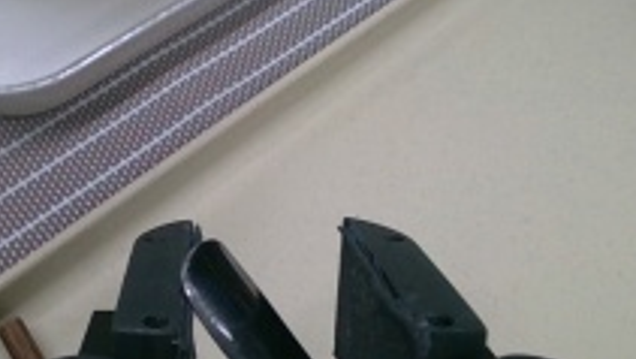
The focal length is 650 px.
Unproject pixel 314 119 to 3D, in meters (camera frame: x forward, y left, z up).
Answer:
(0.192, 0.002, 0.017)

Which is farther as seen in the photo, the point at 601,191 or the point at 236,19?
the point at 236,19

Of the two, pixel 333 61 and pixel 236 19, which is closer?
pixel 333 61

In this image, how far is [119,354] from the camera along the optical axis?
0.072m

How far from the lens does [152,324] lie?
0.075 meters

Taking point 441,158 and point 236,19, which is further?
point 236,19

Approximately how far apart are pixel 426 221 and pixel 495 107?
48mm

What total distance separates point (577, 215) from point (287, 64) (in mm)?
92

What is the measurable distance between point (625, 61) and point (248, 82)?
0.118 meters

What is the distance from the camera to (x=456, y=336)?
7.5 centimetres

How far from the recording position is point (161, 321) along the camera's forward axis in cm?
7.6

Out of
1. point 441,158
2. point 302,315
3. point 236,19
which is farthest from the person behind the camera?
point 236,19

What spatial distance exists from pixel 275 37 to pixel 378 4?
38 millimetres

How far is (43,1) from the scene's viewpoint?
0.669ft

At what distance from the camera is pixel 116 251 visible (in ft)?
0.515

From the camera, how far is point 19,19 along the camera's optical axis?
198 mm

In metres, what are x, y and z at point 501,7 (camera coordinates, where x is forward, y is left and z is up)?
(0.232, -0.058, 0.055)

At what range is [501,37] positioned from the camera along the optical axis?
224 mm

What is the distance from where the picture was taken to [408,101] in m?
0.202

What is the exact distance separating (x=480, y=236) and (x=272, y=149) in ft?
0.195

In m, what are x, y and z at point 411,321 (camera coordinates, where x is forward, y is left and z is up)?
(0.078, -0.011, -0.017)

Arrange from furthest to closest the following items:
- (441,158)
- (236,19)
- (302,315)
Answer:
(236,19) > (441,158) > (302,315)

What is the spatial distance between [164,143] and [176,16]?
0.131 ft
